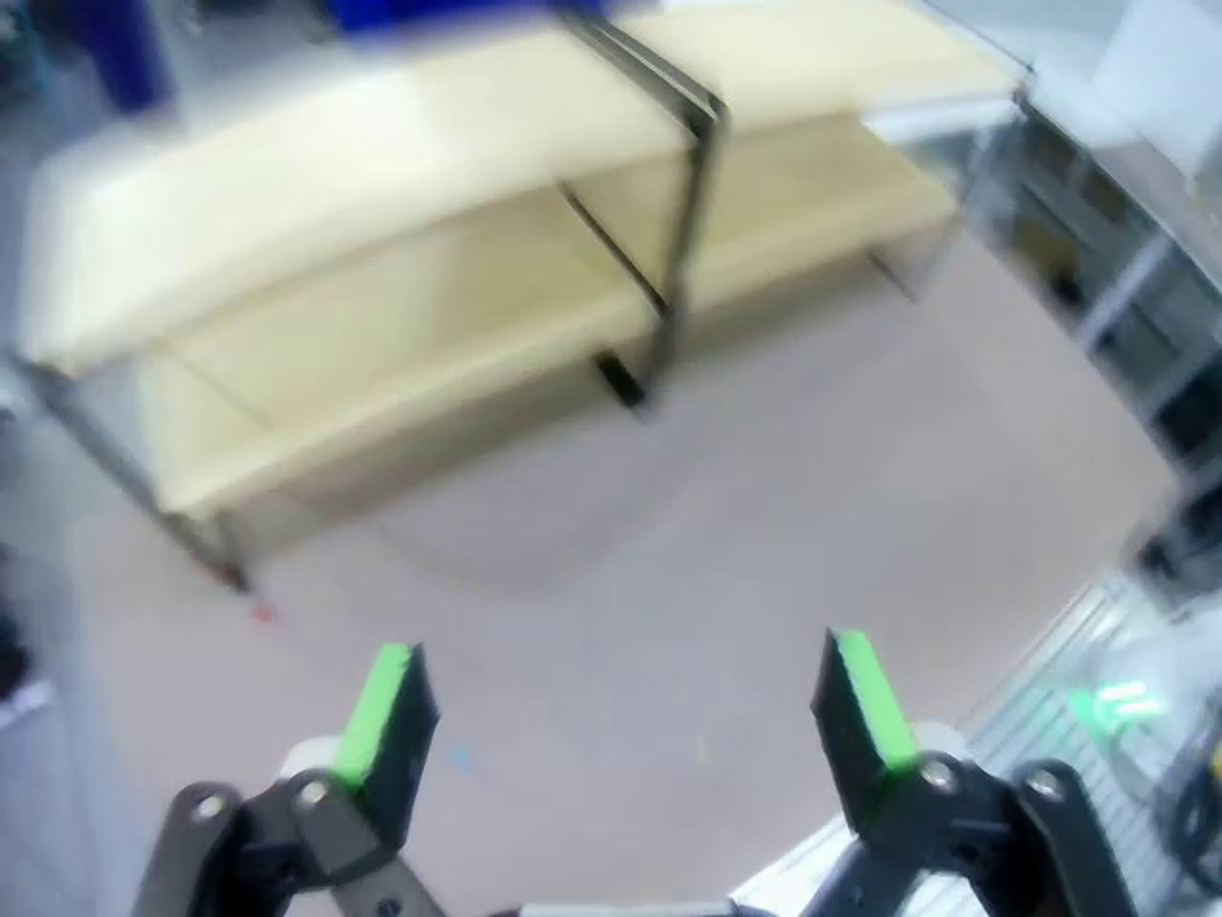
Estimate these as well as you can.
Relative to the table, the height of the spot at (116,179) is 33.0cm.
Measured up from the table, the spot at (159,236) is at 33.2cm.
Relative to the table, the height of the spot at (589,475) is 0.0cm.
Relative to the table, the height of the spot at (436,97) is 33.3cm.
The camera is 57.7cm above the table.
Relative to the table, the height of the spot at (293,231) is 33.3cm.
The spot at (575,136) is 33.5cm above the table.
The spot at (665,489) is 0.0cm above the table.
